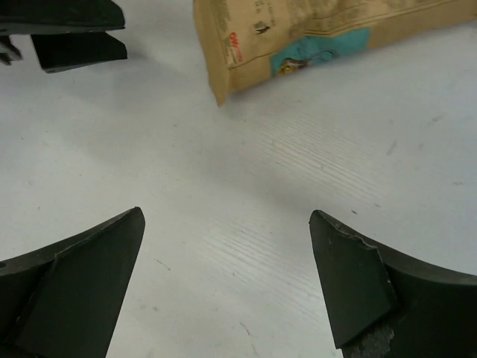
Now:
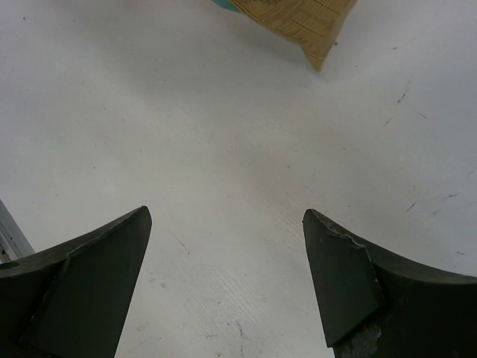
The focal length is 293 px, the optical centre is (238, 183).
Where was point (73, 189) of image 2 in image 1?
[28, 238]
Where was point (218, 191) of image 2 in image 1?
[176, 193]
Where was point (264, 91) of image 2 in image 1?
[188, 58]
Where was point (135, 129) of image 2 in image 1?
[64, 151]
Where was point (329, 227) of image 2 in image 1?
on the gripper
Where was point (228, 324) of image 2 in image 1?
[232, 327]
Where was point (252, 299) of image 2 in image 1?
[248, 297]
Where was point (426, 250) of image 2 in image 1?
[420, 192]
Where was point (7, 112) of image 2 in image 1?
out of view
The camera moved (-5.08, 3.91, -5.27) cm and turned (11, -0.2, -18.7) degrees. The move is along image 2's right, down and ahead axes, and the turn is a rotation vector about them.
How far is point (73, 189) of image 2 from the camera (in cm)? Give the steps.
Same point in image 1: (28, 238)
Lens distortion: small
Corrected for the turn = (28, 238) rotated by (-11, 0.2, 18.7) degrees = (7, 224)
Disparity in x = 7 − 73 = -66 px
Pixels from centre = 7 − 238 = -231 px
Depth = (focal length × move right − pixels from centre × move ahead) / disparity = (293 × (-5.08) − (-231) × (-5.27)) / (-66) = (-1488.44 − 1217.37) / (-66) = -2705.81 / (-66) = 41.0 cm
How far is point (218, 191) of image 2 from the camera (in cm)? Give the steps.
Same point in image 1: (176, 193)
Lens distortion: small
Corrected for the turn = (176, 193) rotated by (-11, 0.2, 18.7) degrees = (167, 228)
Disparity in x = 167 − 218 = -51 px
Pixels from centre = 167 − 238 = -71 px
Depth = (focal length × move right − pixels from centre × move ahead) / disparity = (293 × (-5.08) − (-71) × (-5.27)) / (-51) = (-1488.44 − 374.17) / (-51) = -1862.61 / (-51) = 36.5 cm
